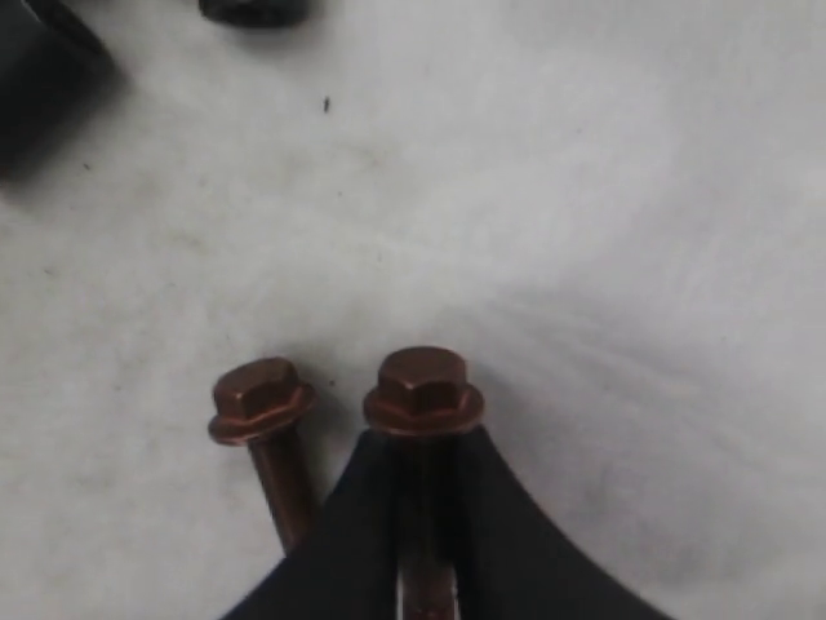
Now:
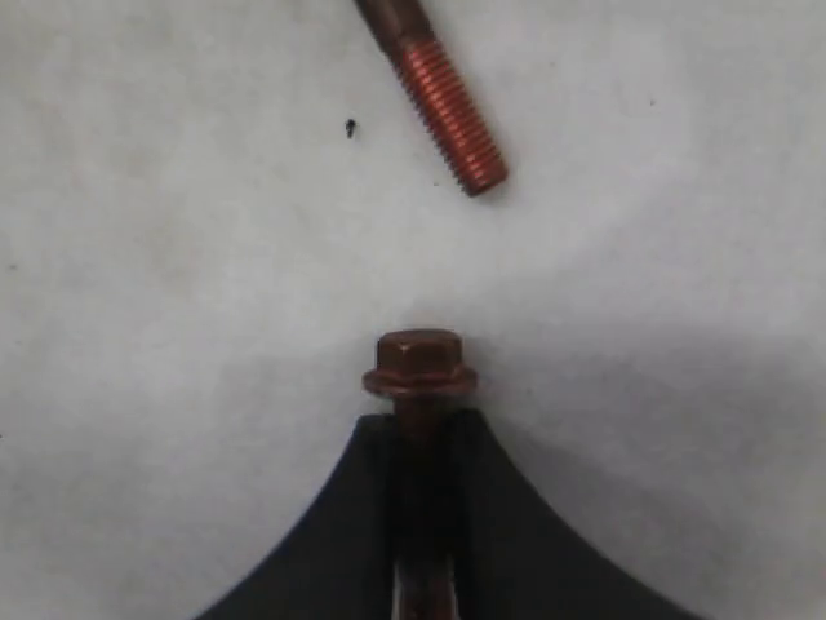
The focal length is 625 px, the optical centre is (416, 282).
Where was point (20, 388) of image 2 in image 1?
out of view
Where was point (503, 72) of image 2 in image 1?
hidden
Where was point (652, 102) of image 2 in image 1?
out of view
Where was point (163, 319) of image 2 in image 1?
out of view
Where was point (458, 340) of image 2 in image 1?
moved
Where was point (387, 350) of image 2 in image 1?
moved
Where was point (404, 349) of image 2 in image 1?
moved
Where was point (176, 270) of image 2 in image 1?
out of view
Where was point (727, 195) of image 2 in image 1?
out of view
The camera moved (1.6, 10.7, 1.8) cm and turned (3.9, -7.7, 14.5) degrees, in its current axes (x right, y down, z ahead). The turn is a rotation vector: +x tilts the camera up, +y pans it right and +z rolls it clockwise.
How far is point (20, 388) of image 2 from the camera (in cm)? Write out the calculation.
Match in image 1: out of view, so can't triangulate
Estimated depth ≈ 12.7 cm
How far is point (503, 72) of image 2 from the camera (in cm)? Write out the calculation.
Match in image 1: hidden, so can't triangulate
Estimated depth ≈ 11.0 cm
